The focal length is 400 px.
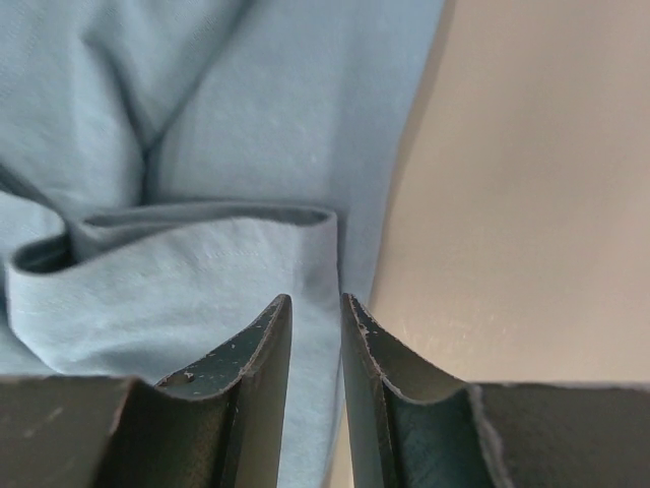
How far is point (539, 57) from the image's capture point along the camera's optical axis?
0.462ft

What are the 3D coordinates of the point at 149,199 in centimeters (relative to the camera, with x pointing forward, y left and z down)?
(17.2, 7.6, -2.1)

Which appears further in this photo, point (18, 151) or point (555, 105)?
point (18, 151)

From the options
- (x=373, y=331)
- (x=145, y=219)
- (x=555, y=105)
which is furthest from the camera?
(x=145, y=219)

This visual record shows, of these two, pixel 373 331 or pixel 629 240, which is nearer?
pixel 373 331

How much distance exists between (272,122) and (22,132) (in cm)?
11.3

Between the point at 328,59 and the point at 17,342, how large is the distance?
0.18 m

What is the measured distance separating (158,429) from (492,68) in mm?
155

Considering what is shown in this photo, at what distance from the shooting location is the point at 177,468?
4.2cm

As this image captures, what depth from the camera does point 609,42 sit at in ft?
0.45

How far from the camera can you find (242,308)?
0.570ft

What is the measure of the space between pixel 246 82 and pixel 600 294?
16.7 cm

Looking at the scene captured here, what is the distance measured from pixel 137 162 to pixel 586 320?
19.6cm

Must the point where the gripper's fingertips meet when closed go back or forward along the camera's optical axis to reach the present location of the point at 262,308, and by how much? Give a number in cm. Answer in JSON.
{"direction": "forward", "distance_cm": 2.5}

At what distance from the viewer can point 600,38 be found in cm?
13.7

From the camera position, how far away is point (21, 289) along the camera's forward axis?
0.16 metres

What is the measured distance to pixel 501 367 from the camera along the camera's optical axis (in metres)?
0.17

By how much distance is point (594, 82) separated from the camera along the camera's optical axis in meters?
0.14

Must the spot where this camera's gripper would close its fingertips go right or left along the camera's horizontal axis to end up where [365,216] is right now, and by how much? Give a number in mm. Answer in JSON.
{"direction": "right", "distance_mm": 20}

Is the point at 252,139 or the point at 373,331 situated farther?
the point at 252,139

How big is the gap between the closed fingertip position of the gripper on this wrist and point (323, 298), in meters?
0.02

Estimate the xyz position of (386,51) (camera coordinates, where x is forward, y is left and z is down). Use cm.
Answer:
(14.6, -2.3, -7.2)

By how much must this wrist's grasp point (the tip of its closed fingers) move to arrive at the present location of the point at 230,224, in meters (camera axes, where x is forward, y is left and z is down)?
(0.010, 0.034, -0.029)

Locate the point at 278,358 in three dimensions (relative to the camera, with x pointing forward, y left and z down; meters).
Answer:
(0.104, 0.012, 0.029)

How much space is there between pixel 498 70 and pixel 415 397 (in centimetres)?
12.9

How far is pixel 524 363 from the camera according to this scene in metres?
0.17

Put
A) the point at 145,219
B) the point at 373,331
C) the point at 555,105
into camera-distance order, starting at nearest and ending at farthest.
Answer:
the point at 373,331 < the point at 555,105 < the point at 145,219
